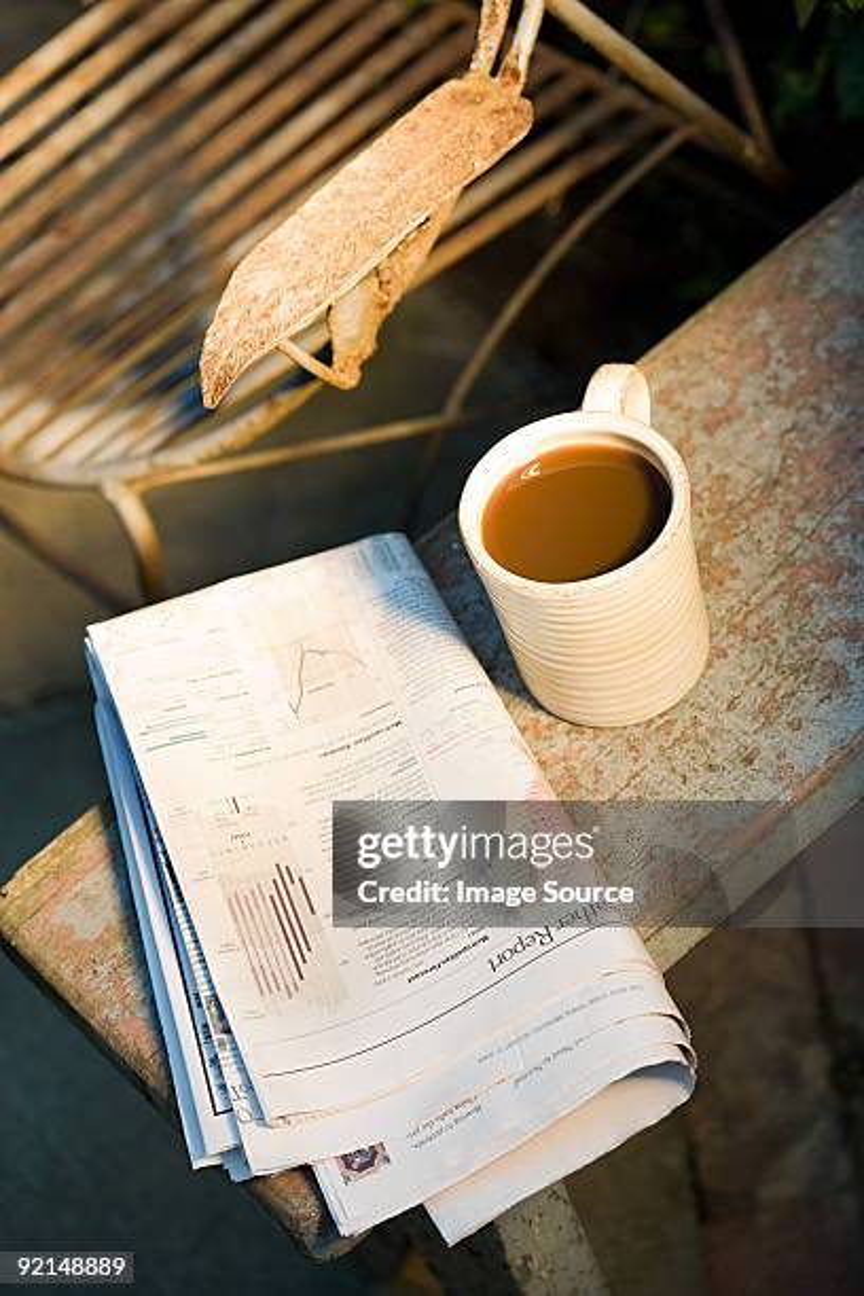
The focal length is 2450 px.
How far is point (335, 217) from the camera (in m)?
0.947
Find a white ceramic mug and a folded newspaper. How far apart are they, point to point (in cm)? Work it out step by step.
White ceramic mug: pixel (608, 610), depth ≈ 89.6 cm
Folded newspaper: pixel (335, 992), depth ≈ 92.7 cm
Gap in the image plane ≈ 17.6 cm
Depth gap = 92.7 − 89.6 = 3.1 cm
Distance = √(gap in the image plane² + depth gap²) = √(17.6² + 3.1²) = 17.9 cm
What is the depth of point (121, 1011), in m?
0.963
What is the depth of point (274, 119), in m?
1.250
